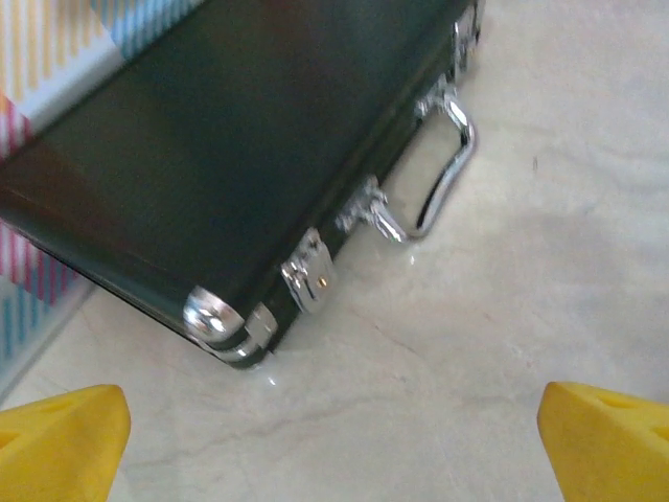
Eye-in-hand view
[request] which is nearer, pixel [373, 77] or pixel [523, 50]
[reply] pixel [373, 77]
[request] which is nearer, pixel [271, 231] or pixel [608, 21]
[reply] pixel [271, 231]
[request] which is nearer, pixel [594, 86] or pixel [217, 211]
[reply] pixel [217, 211]
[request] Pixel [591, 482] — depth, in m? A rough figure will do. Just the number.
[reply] 0.08
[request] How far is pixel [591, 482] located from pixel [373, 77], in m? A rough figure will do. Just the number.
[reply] 0.20
